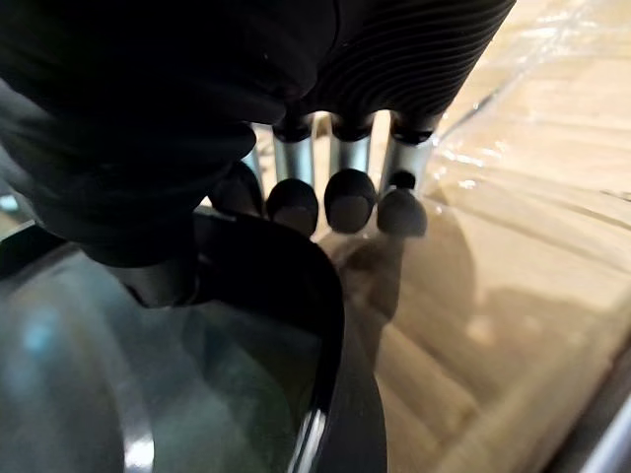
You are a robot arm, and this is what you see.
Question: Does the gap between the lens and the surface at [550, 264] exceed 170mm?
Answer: No.

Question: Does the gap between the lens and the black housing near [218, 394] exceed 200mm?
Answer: No.

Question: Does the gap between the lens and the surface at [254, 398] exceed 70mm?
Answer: Yes.

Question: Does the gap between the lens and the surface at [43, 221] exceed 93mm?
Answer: No.

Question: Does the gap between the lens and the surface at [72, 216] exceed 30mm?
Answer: Yes.

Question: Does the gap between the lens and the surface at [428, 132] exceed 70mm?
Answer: Yes.

